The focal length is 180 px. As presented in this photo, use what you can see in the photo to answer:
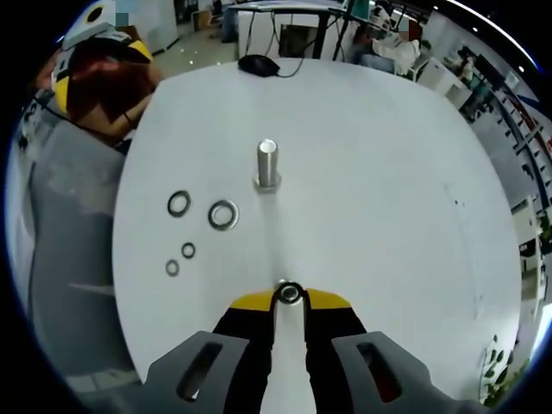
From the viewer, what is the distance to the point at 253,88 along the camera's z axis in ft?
0.985

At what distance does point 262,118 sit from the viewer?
0.866 ft

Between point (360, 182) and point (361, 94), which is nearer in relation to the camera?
point (360, 182)

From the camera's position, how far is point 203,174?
22.0 cm

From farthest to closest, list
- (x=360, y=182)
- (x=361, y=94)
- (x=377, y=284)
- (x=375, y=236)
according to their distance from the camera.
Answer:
(x=361, y=94) → (x=360, y=182) → (x=375, y=236) → (x=377, y=284)

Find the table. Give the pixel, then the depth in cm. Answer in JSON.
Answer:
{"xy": [370, 172], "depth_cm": 23.9}

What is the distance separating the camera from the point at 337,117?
10.99 inches

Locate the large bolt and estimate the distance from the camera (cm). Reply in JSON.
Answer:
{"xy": [267, 164], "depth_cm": 17.2}

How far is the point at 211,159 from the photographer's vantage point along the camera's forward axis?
9.01 inches

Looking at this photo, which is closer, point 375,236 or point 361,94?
point 375,236

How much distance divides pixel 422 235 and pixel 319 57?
74.9 centimetres

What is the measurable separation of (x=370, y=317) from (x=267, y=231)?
0.516 feet

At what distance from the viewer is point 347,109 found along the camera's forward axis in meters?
0.293

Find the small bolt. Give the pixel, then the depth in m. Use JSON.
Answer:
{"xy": [289, 293], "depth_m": 0.123}

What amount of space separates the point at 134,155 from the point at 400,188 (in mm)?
438

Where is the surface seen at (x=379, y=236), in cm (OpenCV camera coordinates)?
(12.0, 3.3, 20.4)

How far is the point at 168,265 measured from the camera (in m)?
0.174

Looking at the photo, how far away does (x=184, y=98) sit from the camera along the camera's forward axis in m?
0.286

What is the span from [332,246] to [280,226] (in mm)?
62

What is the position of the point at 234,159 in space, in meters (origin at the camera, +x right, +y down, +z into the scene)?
(-0.064, -0.068, 0.231)
